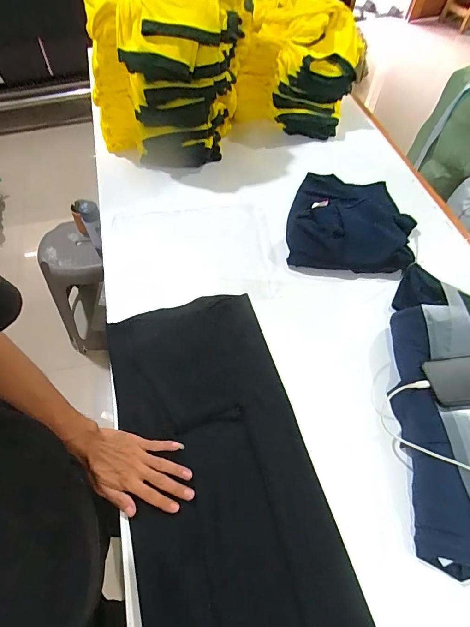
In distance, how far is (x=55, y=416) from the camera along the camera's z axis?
44.0 cm

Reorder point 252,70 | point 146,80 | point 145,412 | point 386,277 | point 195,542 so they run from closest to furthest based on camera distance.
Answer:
1. point 195,542
2. point 145,412
3. point 386,277
4. point 146,80
5. point 252,70

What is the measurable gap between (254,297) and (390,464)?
384 mm

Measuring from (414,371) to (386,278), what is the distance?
0.786 ft

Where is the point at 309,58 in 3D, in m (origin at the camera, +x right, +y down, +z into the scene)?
(0.175, -0.627, 1.012)

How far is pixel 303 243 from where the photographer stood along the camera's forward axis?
0.796 meters

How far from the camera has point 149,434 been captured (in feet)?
1.791

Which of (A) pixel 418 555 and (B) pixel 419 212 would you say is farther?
(B) pixel 419 212

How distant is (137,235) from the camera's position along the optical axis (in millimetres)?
928

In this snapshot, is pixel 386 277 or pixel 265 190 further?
pixel 265 190

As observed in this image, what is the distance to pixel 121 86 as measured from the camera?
93.1cm

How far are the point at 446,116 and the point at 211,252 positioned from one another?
1.172 meters

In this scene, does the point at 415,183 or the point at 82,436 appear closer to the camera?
the point at 82,436

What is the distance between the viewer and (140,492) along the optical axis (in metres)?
0.484

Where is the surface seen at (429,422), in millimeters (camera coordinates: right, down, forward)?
(293, 173, 563)

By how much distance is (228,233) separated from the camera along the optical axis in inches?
33.62

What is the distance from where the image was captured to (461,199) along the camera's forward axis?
1516 millimetres

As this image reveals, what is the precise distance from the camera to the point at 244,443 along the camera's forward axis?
21.72 inches

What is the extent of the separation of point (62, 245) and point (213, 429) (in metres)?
1.093

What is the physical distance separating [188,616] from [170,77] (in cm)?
102.0

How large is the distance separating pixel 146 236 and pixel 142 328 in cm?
34.4

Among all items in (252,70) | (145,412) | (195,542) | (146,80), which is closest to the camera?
(195,542)

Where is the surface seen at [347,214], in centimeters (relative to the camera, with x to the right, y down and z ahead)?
(23.2, -20.2, 82.7)
